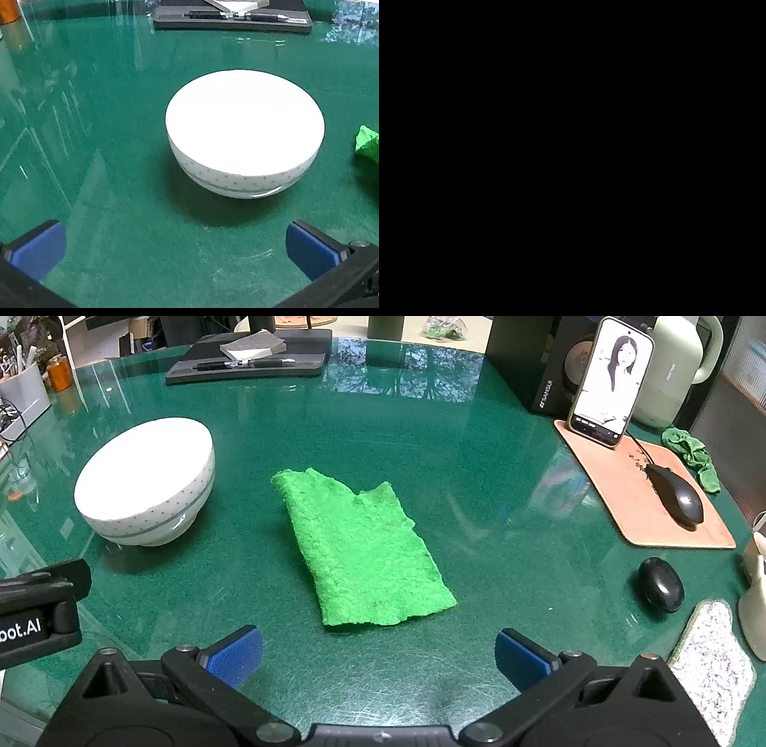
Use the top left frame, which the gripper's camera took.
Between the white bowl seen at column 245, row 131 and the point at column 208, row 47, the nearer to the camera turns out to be the white bowl seen at column 245, row 131.
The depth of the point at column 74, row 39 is 442 mm.
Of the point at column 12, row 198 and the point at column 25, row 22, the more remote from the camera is the point at column 25, row 22.
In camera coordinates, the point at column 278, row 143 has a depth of 207 mm.
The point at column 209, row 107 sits 234 mm from the camera.
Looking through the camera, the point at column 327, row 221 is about 228 mm away.
